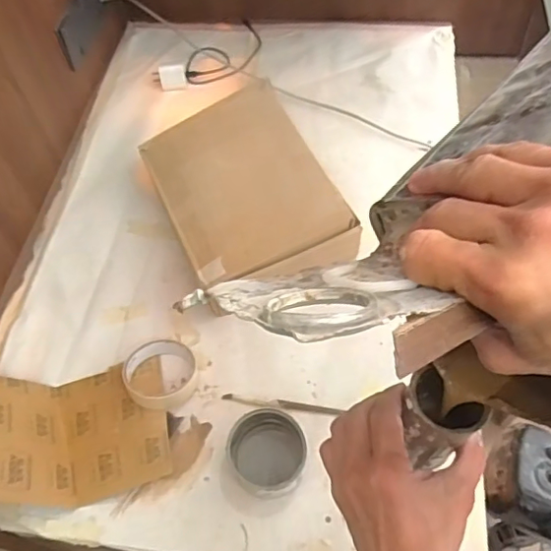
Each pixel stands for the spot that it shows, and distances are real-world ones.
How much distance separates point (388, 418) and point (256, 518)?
28.0 cm

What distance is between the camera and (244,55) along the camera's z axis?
0.988 metres

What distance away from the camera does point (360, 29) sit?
3.351ft

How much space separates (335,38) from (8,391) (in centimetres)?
78.8

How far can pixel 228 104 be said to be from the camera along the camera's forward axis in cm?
75.4

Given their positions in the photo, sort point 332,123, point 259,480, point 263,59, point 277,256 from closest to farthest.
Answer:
point 259,480, point 277,256, point 332,123, point 263,59

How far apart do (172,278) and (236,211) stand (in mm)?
137

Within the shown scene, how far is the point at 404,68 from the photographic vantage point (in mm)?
953

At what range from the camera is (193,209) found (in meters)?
0.704

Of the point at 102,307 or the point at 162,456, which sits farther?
the point at 102,307

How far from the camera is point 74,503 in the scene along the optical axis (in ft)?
1.979

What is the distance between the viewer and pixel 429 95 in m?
0.907

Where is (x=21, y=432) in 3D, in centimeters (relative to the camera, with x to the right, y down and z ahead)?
(-27.0, 16.7, 59.6)

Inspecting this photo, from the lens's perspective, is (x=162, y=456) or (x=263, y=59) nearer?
(x=162, y=456)

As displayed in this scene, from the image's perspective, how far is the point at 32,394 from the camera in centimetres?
64.4

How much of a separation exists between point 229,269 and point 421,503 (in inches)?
15.11

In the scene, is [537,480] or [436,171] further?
[537,480]

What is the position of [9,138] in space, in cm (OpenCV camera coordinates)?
(-35.6, -18.4, 75.2)

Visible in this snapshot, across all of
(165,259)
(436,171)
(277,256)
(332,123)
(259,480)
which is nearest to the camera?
(436,171)

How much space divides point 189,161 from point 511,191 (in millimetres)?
556

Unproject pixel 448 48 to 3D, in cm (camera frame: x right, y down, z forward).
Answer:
(29.9, -39.3, 97.4)

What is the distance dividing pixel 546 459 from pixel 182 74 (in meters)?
0.792

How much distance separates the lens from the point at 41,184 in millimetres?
835
